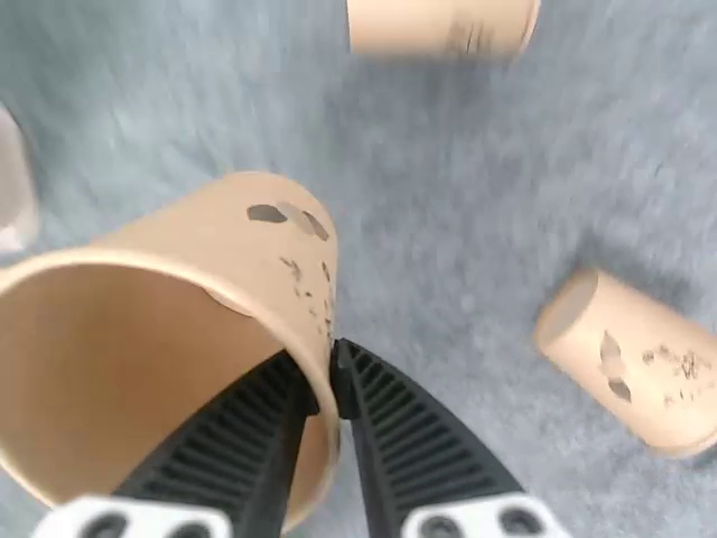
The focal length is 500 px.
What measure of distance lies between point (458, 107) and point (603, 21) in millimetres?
100

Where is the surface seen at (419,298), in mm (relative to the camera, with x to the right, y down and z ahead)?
(29, 17, 294)

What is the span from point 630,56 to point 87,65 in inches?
11.95

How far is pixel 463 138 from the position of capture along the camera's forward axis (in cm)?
29.1

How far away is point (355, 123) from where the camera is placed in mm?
283

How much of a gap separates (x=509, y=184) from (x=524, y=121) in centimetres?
3.7

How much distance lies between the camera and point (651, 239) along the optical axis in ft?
1.017

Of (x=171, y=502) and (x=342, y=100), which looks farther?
(x=342, y=100)

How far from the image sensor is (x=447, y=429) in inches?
3.83

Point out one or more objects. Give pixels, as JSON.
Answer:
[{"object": "round tan paper cup", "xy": [147, 335]}]

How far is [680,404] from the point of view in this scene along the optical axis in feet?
0.812

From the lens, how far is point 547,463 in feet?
1.015

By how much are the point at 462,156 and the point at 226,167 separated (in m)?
0.133

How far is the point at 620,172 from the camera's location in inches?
11.99

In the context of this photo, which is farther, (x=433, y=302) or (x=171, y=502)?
(x=433, y=302)

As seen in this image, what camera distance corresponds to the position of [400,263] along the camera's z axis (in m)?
0.291

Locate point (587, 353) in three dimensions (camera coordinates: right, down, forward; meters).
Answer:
(0.110, 0.042, 0.256)

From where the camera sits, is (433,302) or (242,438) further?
(433,302)
